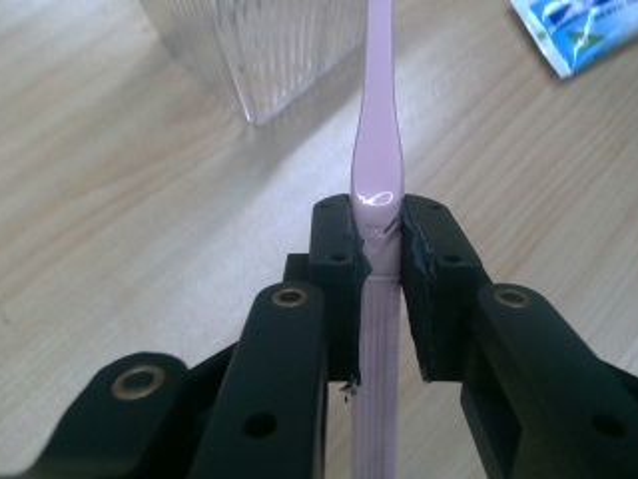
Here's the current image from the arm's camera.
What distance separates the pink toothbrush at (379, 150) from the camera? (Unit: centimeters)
9.8 cm

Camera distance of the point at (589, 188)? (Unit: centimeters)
22.6 cm

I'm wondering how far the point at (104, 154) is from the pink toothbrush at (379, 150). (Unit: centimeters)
17.8 cm

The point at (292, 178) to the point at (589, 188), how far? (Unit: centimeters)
16.1 cm

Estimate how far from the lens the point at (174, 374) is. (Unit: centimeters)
6.4 cm

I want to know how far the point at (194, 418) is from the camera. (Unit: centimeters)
6.6 cm

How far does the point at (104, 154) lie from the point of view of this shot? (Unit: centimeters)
22.6 cm

